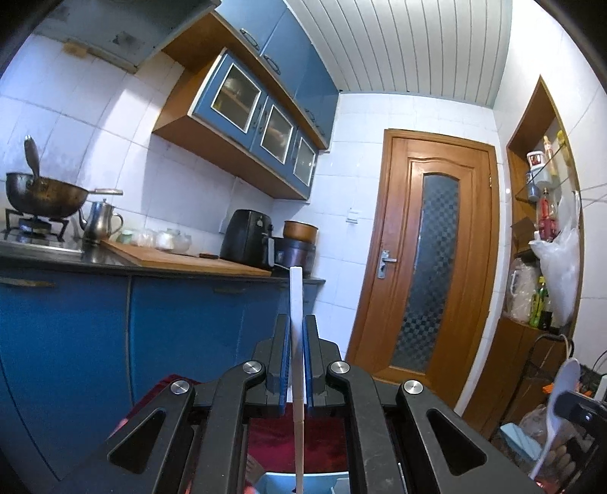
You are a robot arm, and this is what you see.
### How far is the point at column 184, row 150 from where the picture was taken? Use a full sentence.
The point at column 184, row 150 sits 100.3 cm from the camera.

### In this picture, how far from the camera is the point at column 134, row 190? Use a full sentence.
From where the picture was taken, the point at column 134, row 190 is about 81.3 cm away.

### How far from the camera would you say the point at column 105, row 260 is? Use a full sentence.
From where the picture was taken, the point at column 105, row 260 is about 39.0 cm away.

